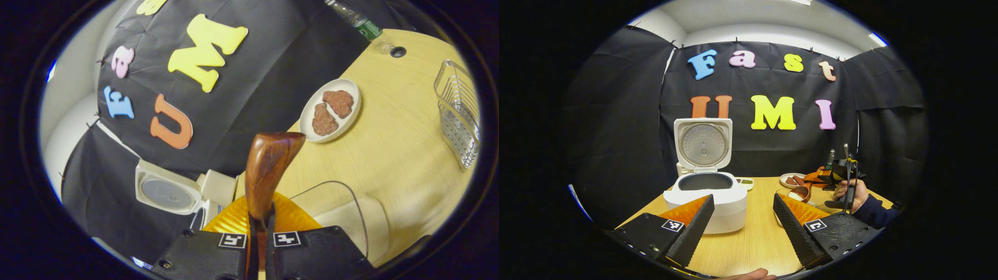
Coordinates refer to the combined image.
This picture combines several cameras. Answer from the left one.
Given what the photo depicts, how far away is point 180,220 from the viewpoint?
88.1 cm

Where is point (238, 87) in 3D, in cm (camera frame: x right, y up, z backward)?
(-4.7, 25.3, -59.4)

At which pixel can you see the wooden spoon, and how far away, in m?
(267, 167), 0.084 m

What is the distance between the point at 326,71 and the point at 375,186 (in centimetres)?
50.1

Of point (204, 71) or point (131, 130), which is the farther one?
point (131, 130)

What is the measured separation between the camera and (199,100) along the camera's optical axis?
654mm

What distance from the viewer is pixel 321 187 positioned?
0.273 meters

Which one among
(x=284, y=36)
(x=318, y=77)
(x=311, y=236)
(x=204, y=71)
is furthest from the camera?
(x=204, y=71)

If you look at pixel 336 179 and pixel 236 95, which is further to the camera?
pixel 236 95

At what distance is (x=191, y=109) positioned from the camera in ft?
2.228

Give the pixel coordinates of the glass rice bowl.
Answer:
[355, 222]

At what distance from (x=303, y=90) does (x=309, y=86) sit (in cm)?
3.4

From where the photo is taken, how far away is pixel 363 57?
30.4 cm

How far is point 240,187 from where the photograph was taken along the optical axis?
0.653 meters

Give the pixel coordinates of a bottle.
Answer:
[359,22]

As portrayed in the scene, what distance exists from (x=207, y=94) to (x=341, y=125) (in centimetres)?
57.1

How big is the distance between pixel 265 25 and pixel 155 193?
2.708 ft

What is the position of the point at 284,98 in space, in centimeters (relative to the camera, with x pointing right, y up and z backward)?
(14.5, 19.7, -57.2)

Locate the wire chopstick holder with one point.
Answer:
[459, 112]

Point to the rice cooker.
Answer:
[170,193]

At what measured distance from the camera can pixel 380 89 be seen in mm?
223

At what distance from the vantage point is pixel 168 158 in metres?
0.839
